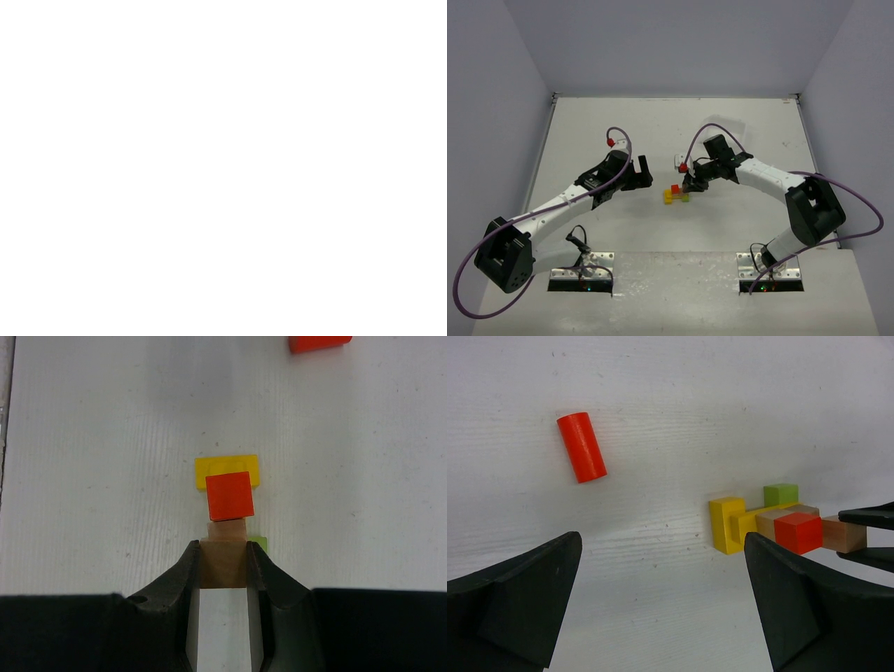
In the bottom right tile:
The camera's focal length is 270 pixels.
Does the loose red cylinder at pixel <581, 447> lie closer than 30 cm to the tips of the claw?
yes

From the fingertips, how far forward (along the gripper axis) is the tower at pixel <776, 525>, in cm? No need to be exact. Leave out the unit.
6

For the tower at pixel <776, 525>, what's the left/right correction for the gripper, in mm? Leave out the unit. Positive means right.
91

